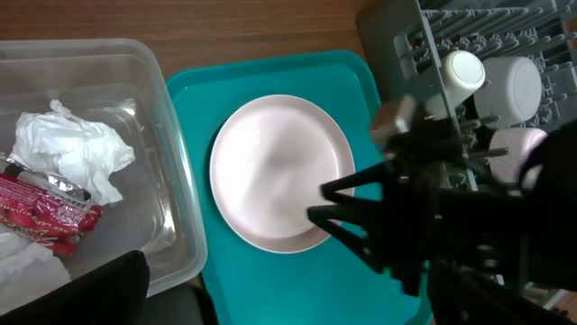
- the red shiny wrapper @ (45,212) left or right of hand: left
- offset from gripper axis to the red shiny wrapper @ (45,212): left: 19.2cm, down: 6.3cm
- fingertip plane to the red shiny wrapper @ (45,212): 11.7cm
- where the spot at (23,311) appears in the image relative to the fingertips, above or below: below
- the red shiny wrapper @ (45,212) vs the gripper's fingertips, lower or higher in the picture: higher
